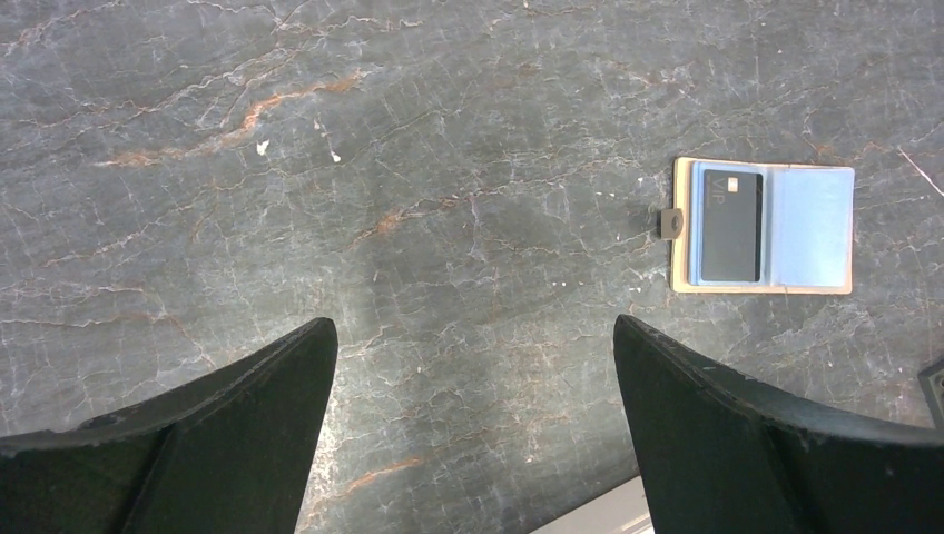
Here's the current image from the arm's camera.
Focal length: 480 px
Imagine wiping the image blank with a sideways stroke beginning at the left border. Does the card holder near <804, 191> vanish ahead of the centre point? No
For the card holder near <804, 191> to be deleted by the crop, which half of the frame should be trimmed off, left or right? Right
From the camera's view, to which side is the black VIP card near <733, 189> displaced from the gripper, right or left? Right
